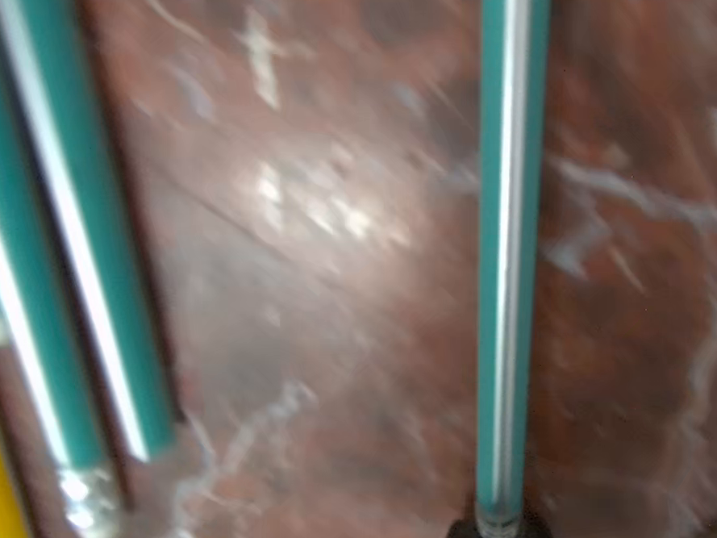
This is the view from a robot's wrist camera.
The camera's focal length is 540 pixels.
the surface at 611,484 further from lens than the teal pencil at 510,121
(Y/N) Y.
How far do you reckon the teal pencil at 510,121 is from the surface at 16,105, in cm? 6.7
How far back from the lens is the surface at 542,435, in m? 0.084
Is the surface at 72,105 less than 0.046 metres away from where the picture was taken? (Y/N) N.
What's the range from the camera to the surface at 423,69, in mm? 65
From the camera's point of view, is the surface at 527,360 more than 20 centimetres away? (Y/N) N.
